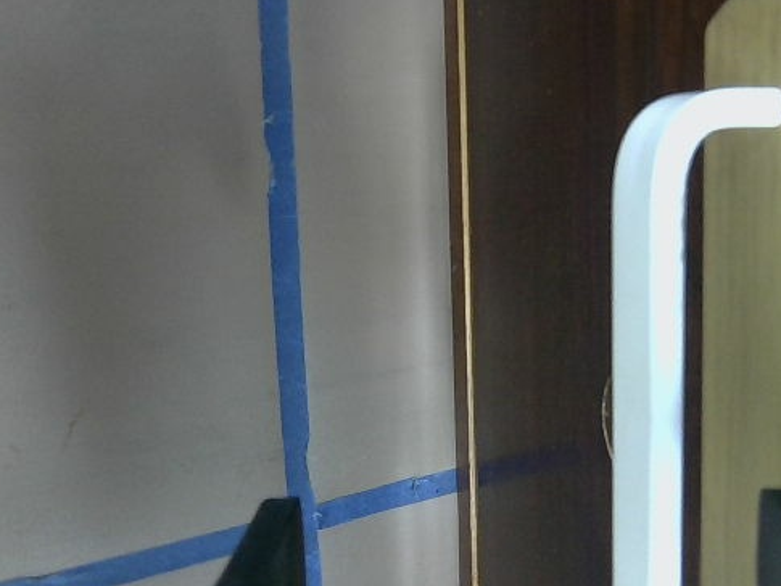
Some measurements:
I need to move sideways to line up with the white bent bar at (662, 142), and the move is 22 millimeters right.
